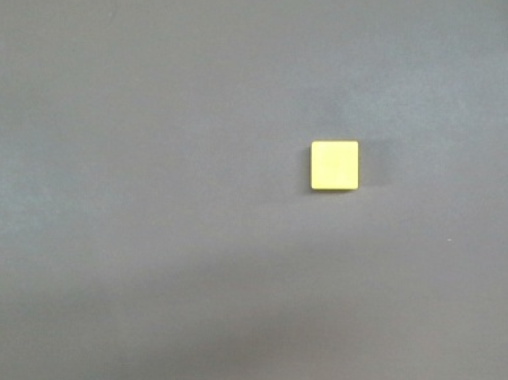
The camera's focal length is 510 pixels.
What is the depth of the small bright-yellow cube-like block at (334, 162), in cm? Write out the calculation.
Physical span ~ 5.0 cm
Opposite edges: (334, 141), (334, 188)
Apparent span = 188 - 141 = 47 px
Depth = focal length * physical span / apparent span = 510 * 5.0 / 47 = 54.3 cm
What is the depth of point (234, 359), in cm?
61.8
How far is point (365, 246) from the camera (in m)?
0.594
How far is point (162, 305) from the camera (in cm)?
60.9
